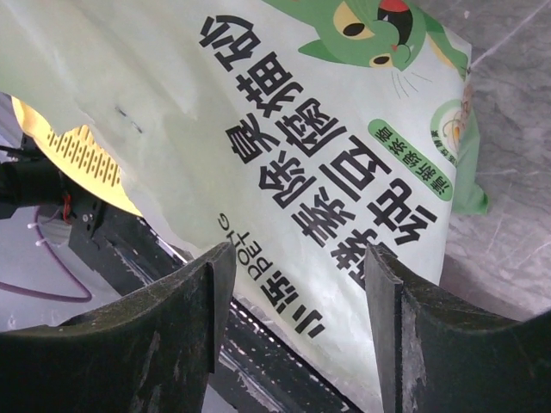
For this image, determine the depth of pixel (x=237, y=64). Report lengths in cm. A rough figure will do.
19 centimeters
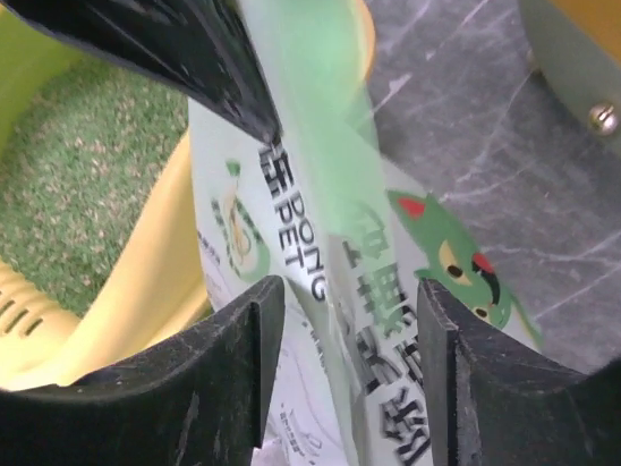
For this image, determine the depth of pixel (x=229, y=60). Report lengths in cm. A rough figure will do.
13 centimeters
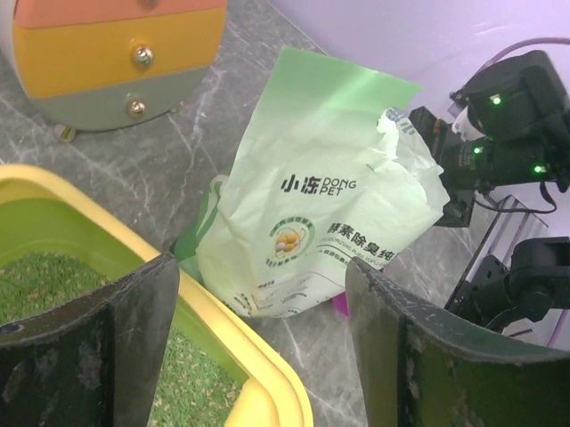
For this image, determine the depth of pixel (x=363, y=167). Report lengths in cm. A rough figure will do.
29 centimeters
